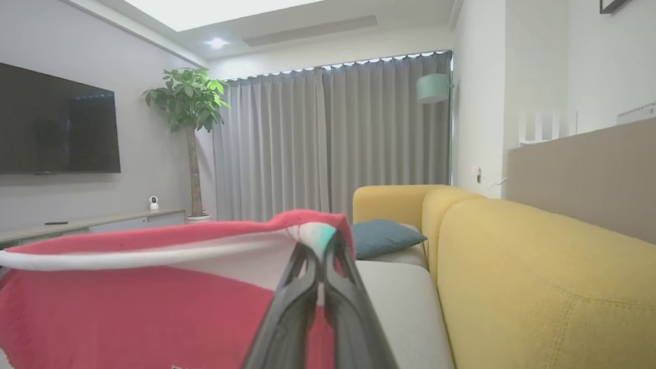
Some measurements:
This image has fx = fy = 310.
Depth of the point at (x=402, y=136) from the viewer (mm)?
Approx. 3606 mm
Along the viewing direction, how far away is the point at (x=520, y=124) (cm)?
Approx. 149.9 cm
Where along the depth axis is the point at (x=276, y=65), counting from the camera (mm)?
Approx. 3888 mm
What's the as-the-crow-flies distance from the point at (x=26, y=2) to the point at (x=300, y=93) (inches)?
Approx. 99.8 in
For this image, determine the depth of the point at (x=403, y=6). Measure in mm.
Approx. 3067 mm
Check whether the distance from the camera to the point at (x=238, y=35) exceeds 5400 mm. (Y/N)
N
